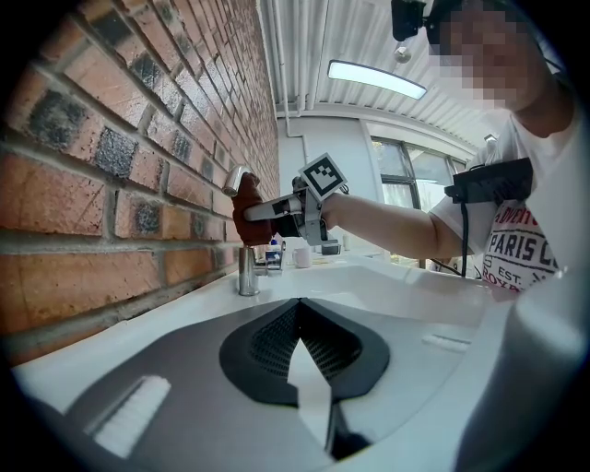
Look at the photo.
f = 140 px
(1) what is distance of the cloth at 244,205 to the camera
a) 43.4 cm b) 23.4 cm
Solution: b) 23.4 cm
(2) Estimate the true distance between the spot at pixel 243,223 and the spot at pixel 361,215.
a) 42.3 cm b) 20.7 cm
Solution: b) 20.7 cm
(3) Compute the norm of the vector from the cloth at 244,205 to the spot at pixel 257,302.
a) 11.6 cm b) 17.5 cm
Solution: b) 17.5 cm
